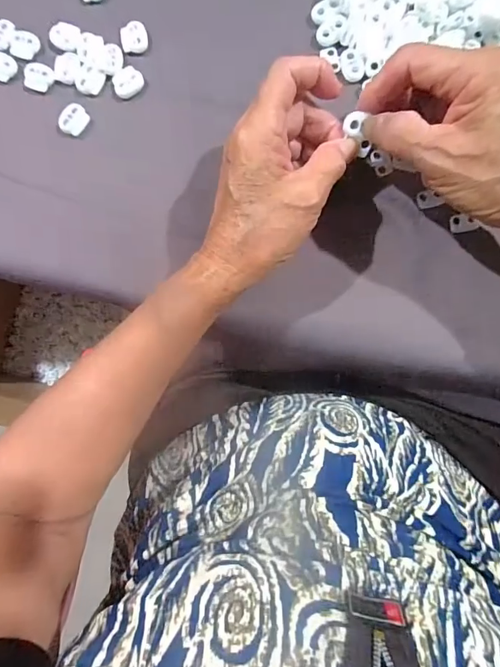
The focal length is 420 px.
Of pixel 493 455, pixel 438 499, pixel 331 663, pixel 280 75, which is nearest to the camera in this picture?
pixel 331 663

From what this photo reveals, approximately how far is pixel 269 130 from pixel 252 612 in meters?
0.24

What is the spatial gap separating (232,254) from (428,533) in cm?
20.7

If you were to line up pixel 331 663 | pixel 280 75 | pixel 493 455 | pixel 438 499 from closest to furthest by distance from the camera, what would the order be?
1. pixel 331 663
2. pixel 280 75
3. pixel 438 499
4. pixel 493 455

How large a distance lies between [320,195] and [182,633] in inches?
8.84

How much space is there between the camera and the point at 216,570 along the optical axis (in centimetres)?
21.2

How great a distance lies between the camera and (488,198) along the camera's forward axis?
0.712ft

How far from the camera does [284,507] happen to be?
26.1 cm

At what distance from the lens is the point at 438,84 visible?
0.22 meters

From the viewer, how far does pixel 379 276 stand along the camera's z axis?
11.41 inches

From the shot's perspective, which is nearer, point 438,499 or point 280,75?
point 280,75

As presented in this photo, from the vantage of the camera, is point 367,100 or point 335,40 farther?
point 335,40

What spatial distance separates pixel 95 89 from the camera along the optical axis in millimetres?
307

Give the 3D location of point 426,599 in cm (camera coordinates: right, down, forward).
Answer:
(8.6, 13.0, 20.7)

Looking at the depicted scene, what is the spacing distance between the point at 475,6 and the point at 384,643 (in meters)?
0.37

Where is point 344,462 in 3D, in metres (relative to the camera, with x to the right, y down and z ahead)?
(0.063, 0.086, 0.281)

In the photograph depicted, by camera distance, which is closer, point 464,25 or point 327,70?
point 327,70

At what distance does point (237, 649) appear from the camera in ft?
0.57

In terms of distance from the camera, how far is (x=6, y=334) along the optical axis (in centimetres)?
84.1

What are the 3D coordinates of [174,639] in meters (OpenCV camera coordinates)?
(-0.032, 0.131, 0.182)

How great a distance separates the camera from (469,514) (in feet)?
0.93

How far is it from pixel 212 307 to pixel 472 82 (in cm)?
17.7

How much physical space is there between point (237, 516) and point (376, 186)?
245mm
